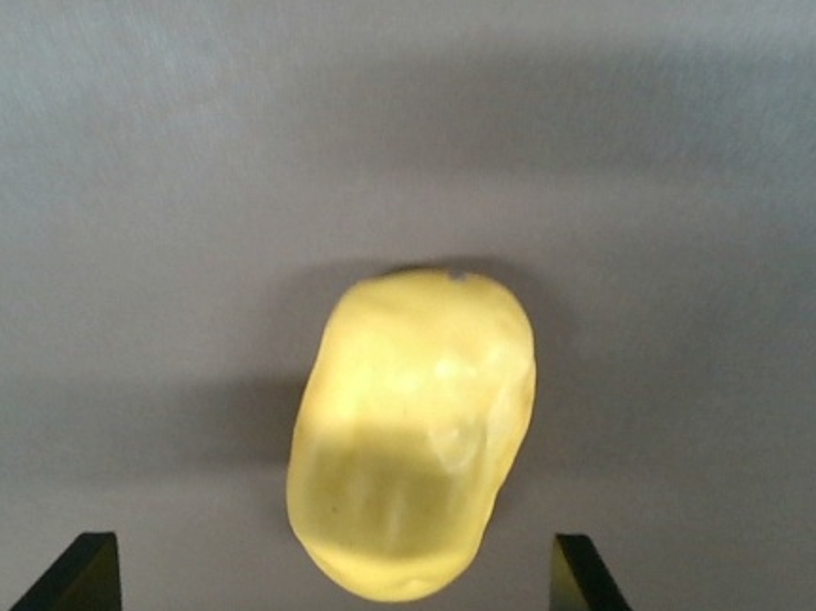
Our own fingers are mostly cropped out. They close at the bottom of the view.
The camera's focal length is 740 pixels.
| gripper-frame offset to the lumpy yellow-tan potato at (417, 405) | 0.019 m to the right, 0.037 m up, 0.013 m forward |
